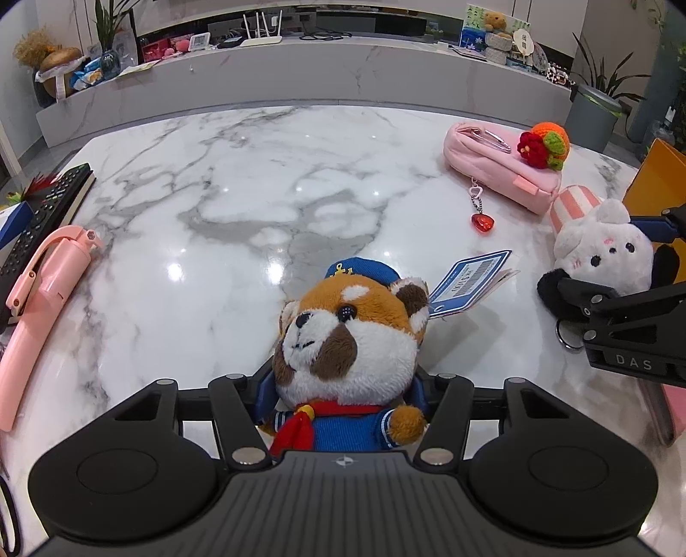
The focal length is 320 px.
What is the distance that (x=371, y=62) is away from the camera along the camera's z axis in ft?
3.92

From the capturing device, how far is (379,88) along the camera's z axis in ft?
4.26

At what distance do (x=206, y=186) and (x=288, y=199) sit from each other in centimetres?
8.4

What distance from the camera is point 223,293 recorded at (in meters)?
0.19

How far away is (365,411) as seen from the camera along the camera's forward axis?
0.343 ft

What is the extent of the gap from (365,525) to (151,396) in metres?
0.07

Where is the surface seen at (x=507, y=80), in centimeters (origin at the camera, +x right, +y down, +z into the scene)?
(81.5, -102.8, 118.4)

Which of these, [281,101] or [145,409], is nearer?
[145,409]

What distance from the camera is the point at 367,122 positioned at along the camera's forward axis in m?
0.35

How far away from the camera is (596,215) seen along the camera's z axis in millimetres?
163

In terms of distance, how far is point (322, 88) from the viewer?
4.278 feet

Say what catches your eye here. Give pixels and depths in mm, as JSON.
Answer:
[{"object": "white marble table", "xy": [236, 193], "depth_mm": 254}]

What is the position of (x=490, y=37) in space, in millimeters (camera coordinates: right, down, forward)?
(740, -1259, 1113)

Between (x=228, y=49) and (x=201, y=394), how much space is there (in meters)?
1.63

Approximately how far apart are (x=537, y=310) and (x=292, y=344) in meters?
0.17

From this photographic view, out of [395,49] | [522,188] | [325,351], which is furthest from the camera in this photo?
[395,49]

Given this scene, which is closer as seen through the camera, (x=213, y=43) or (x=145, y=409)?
(x=145, y=409)

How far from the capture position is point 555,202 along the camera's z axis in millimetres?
211
